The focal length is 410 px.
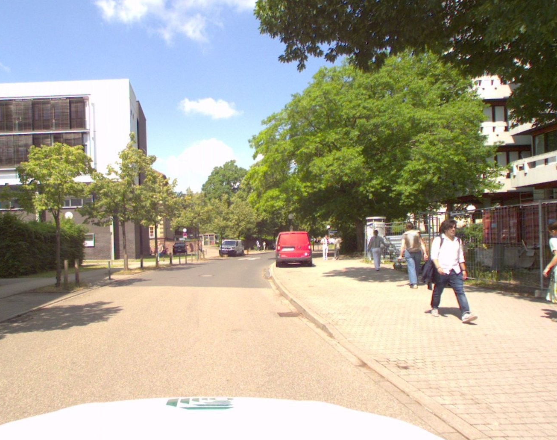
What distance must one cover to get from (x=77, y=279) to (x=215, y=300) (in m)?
9.73

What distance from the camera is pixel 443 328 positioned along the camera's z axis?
7.06 m

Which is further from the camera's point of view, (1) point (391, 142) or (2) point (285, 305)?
(1) point (391, 142)

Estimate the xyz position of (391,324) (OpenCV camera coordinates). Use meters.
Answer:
(1.75, 1.71, 7.25)

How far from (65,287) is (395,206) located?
26.5m

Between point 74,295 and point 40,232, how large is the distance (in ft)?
30.8

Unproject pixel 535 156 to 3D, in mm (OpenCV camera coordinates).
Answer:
(20038, -4937, 38875)

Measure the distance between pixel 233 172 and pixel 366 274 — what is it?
63.9 meters

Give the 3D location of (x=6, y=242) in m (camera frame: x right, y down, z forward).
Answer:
(-12.56, 0.97, 17.00)

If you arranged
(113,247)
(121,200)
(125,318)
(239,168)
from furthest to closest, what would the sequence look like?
(239,168), (113,247), (121,200), (125,318)

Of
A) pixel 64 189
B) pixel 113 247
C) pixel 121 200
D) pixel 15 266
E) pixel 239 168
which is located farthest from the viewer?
pixel 239 168

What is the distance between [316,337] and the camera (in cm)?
642

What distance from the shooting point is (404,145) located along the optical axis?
31.3 m

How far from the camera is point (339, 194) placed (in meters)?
33.5

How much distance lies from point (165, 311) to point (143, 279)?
8724 millimetres

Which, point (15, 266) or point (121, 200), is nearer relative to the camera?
point (15, 266)

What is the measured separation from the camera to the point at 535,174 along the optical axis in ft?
128

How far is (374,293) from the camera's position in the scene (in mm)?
10532

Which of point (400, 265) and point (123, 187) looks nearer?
point (400, 265)

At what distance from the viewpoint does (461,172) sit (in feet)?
117

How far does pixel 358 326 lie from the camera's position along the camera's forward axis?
7171 mm

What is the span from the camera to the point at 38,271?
65.4 feet

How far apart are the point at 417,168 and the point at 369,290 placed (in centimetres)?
1838
